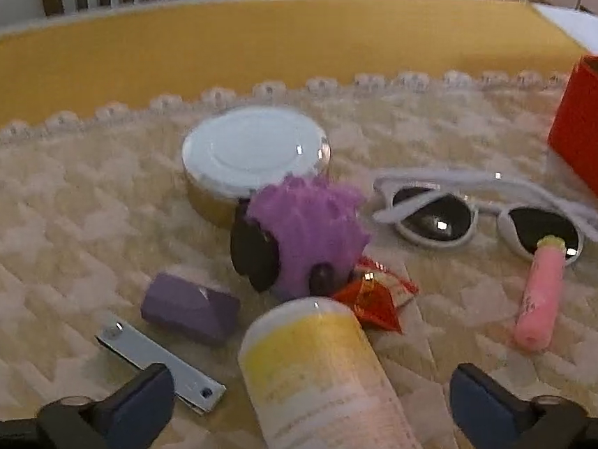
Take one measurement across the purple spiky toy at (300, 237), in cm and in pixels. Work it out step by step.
Real span: about 5.6 cm
Edges: (232, 235), (368, 240)
Span in pixels = sqrt((368 - 232)^2 + (240 - 235)^2) = 136 px
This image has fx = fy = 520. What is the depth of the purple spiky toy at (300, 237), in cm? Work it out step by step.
Distance from the camera = focal length * real span / span in pixels = 520 * 5.6 / 136 = 21.4 cm
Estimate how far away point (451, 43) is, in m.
0.41
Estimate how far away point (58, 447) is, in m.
0.08
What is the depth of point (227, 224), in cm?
25.2
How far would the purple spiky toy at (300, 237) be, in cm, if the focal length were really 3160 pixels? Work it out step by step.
Distance from the camera = focal length * real span / span in pixels = 3160 * 5.6 / 136 = 130.1 cm
